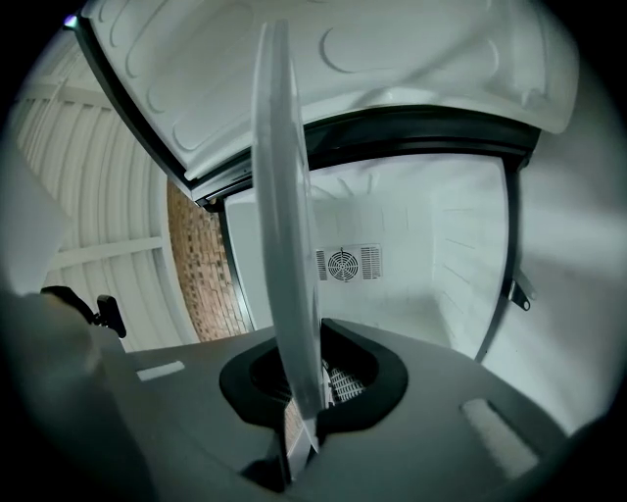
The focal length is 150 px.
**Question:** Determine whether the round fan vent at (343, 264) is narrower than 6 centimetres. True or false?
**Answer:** false

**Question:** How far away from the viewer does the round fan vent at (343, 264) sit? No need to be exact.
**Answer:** 40 centimetres

